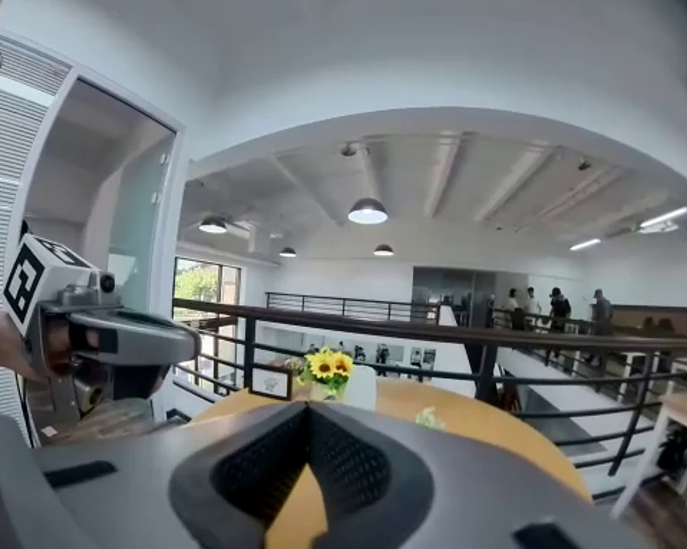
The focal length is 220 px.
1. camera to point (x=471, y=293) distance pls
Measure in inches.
227.7 inches.
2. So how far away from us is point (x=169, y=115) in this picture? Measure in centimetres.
112.5 centimetres.
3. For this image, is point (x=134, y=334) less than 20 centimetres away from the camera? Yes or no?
Yes.
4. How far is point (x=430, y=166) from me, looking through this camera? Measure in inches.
148.8 inches.
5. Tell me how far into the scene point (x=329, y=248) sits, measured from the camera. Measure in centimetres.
613.1 centimetres.
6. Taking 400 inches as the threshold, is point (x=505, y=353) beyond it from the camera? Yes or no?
No.
